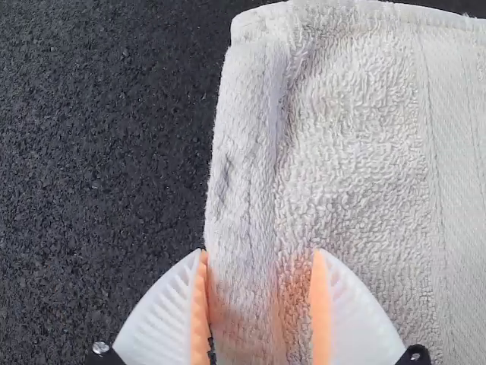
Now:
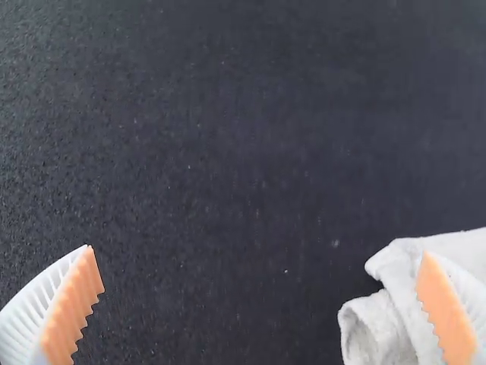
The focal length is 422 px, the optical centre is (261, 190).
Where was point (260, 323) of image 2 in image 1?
out of view
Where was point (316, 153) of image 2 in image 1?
out of view
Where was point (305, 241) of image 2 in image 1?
out of view
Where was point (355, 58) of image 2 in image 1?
out of view
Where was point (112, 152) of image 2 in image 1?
out of view
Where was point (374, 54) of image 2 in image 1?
out of view
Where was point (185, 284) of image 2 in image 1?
out of view
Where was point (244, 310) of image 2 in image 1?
out of view
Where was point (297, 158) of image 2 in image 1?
out of view
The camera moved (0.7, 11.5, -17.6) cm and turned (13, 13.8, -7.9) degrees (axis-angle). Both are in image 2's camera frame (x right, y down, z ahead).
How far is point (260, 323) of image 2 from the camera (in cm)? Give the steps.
Same point in image 1: out of view, so can't triangulate
Estimated depth ≈ 21.6 cm
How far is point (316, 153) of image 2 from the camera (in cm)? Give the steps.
Same point in image 1: out of view, so can't triangulate
Estimated depth ≈ 27.0 cm
